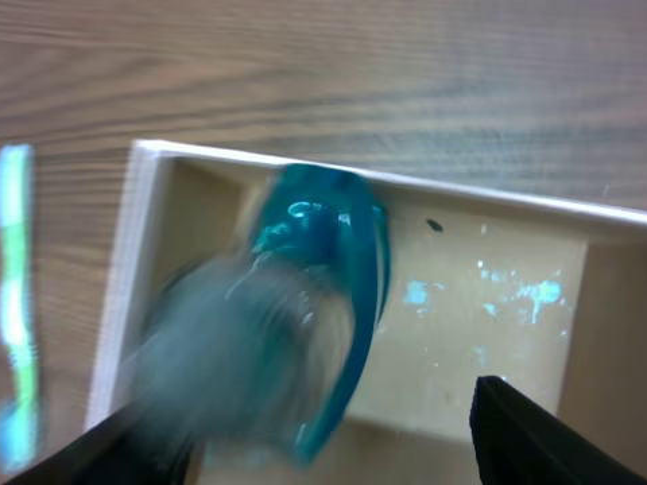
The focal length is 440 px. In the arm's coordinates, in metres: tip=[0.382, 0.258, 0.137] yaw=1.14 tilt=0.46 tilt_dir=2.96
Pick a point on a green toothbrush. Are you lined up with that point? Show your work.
Green toothbrush: at (14, 437)
Where the gripper would land: (359, 310)
Error right in the picture: about -0.208 m
Error up in the picture: about -0.082 m
Picture right, in the arm's axes = (cos(yaw), sin(yaw)) = (cos(1.14), sin(1.14)) = (0.418, 0.909)
Picture up, in the arm's axes = (-sin(yaw), cos(yaw)) = (-0.909, 0.418)
Move = error right * picture right + error up * picture up = -0.208 * (0.418, 0.909) + (-0.082) * (-0.909, 0.418) = (-0.012, -0.223) m
Goal = tip + move = (0.382, 0.258) + (-0.012, -0.223) = (0.370, 0.035) m
Distance to move = sqrt((-0.012)^2 + (-0.223)^2) = 0.223 m
Lined up (within 0.02 m)? 0.223 >= 0.02, so no
